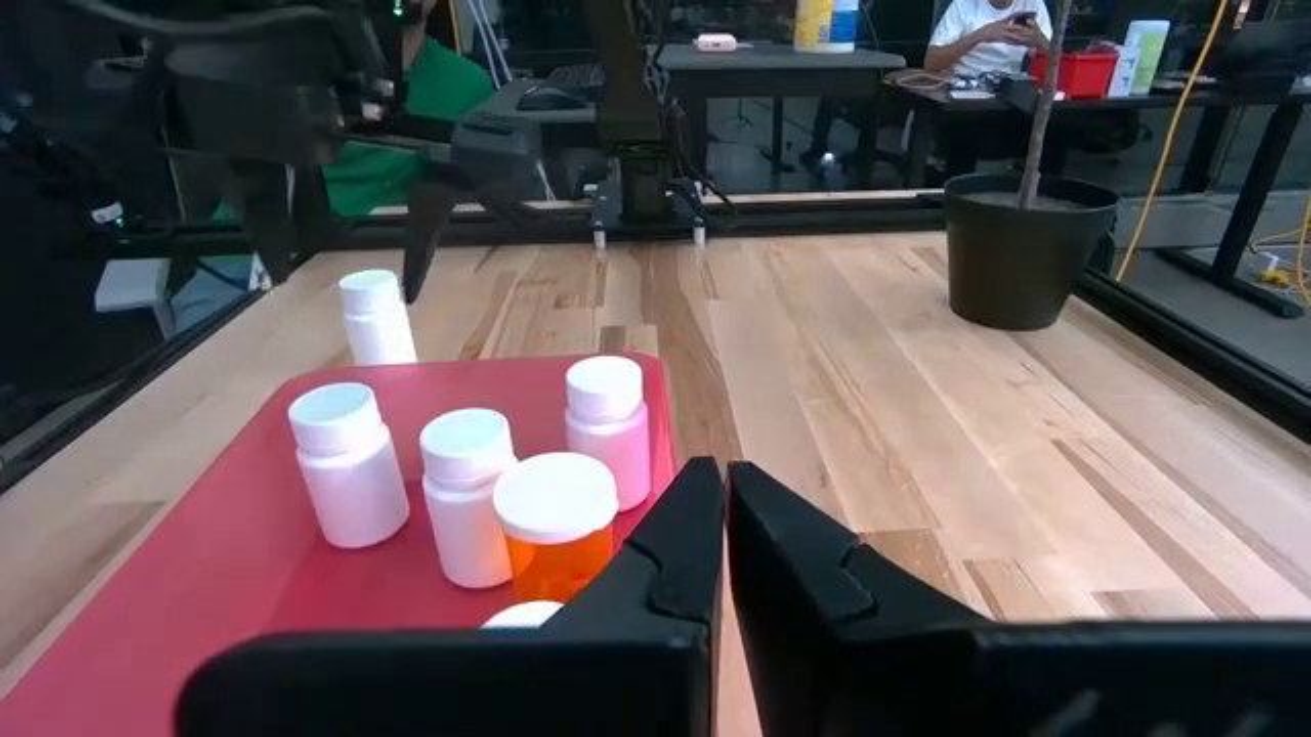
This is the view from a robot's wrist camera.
**In a selfie-style mirrored version of this photo, is the pill bottle at (339, 430) on the left side?**
no

**Would sliding the white cap at (554, 498) rightward in the image start closing the horizontal gap to the pill bottle at (339, 430)?**
no

